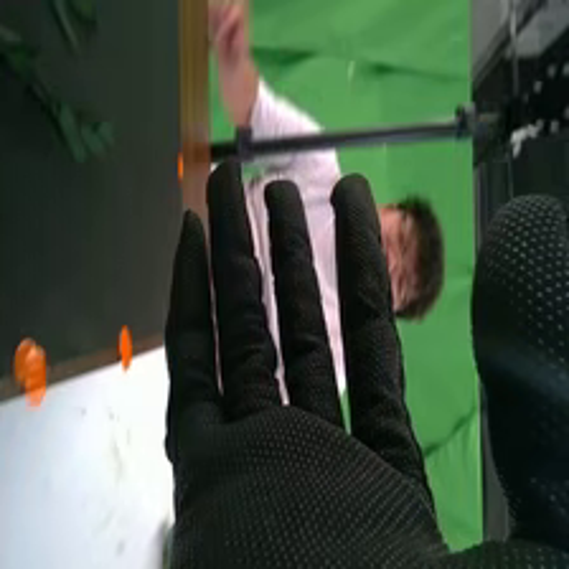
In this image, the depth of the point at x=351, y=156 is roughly 155 cm.
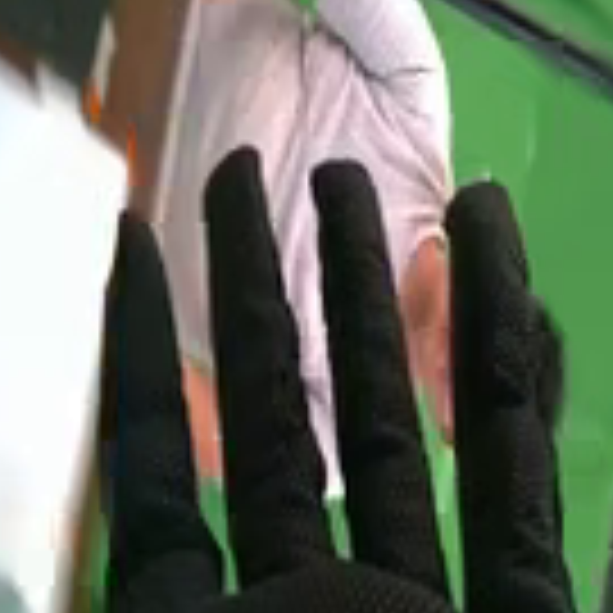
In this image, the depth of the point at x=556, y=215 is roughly 148 cm.
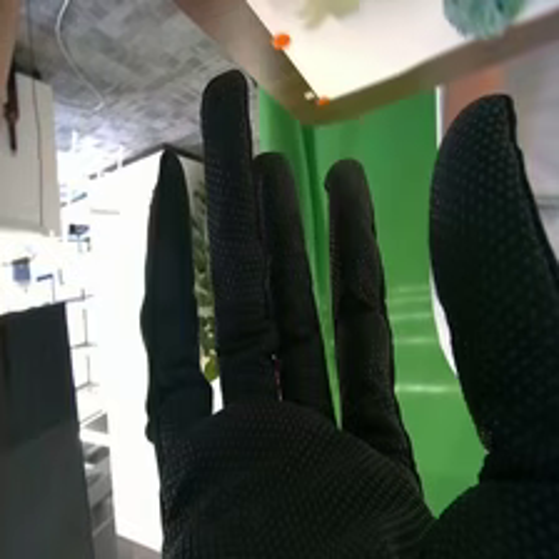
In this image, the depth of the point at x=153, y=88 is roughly 179 cm.
